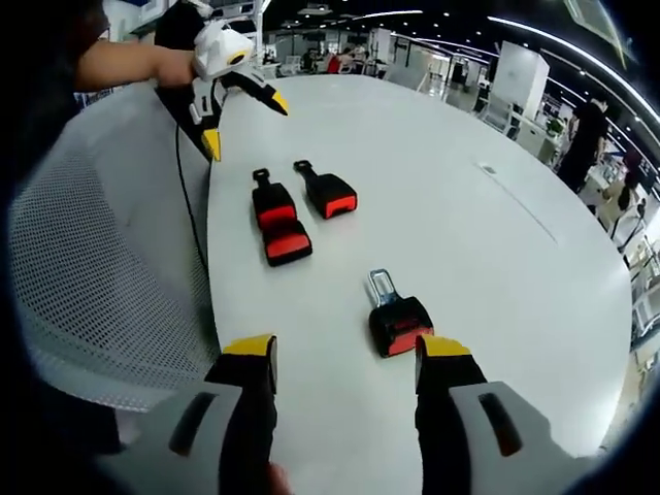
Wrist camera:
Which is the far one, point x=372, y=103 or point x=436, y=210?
point x=372, y=103
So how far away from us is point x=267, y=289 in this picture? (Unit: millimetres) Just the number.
218
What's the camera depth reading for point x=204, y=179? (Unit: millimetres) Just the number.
353
